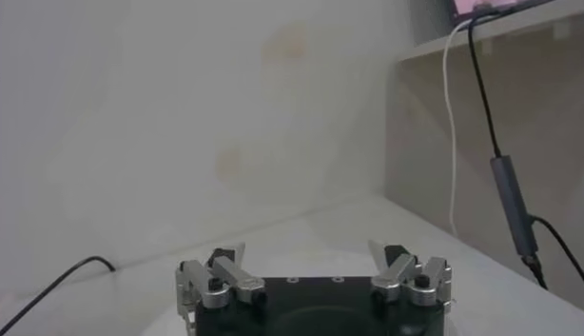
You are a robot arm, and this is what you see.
Question: From the camera, how far is the point at (327, 20)? [centimetres]
Answer: 57.6

Question: What distance separates the point at (496, 278) from the camera? [centimetres]
Answer: 32.5

Question: Not the pixel distance, the real one: how far is the point at (327, 20) from the point at (79, 196)? [centimetres]
Answer: 54.1

Question: Let me know the depth of the point at (491, 173). [centimetres]
Answer: 67.6

Question: Camera-to-point at (192, 65) range? [centimetres]
Answer: 54.6

